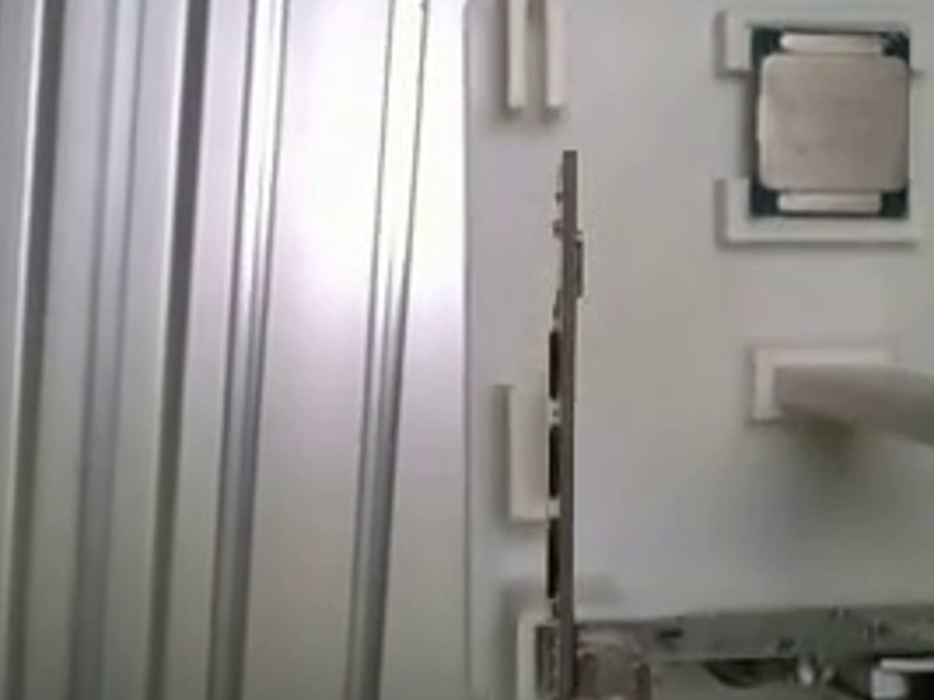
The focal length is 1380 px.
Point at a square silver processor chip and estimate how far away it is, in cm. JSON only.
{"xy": [830, 89], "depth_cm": 37.9}
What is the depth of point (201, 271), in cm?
39.0
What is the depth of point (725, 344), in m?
0.391
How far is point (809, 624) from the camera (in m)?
0.359
